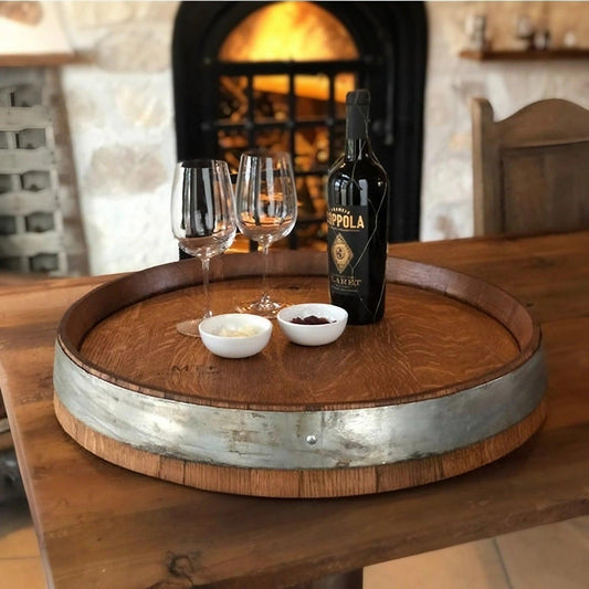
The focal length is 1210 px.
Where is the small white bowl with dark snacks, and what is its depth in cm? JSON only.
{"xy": [313, 323], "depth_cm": 149.0}
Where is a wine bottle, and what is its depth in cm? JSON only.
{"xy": [358, 220], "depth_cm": 150.4}
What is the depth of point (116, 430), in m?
1.280
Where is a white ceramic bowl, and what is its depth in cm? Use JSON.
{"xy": [235, 334], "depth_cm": 146.6}
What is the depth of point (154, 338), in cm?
151.3
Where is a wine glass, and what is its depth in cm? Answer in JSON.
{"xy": [202, 219], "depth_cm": 153.4}
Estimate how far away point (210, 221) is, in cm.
153.7
